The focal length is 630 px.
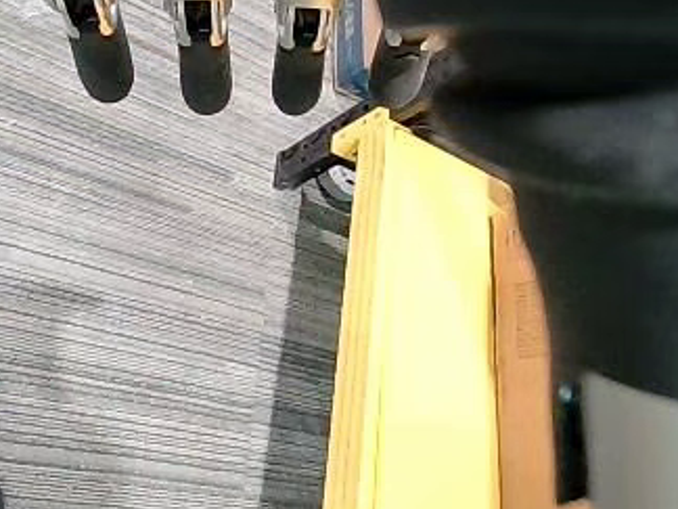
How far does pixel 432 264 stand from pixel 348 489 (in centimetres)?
22.1

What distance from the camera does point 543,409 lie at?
1.987 ft

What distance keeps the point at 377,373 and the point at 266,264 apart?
0.24m

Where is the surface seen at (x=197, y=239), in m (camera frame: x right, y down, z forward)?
(-0.162, -0.016, 0.709)

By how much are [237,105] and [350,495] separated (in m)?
0.47

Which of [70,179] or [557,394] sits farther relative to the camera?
[70,179]

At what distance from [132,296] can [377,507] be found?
314 mm

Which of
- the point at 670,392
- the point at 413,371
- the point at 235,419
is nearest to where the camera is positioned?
the point at 670,392

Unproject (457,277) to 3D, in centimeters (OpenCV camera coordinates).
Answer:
(11.7, 2.2, 65.5)

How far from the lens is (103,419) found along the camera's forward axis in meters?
0.61

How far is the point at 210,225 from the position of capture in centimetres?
72.3

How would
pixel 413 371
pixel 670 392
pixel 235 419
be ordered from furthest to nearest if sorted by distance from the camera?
pixel 235 419, pixel 413 371, pixel 670 392

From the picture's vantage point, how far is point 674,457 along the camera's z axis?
0.07 metres

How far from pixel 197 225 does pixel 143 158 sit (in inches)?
3.87

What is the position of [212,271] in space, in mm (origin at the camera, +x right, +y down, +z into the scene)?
(-146, 20, 714)

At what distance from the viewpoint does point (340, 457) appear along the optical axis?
571 mm

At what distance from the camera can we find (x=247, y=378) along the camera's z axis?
71.6cm

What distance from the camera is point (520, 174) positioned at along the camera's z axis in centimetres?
6.4

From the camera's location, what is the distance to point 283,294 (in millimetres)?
770

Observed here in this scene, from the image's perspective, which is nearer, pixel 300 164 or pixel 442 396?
pixel 442 396

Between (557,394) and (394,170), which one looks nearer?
(557,394)

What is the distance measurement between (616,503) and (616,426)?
1.1 centimetres

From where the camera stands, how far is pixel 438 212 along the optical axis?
2.169ft
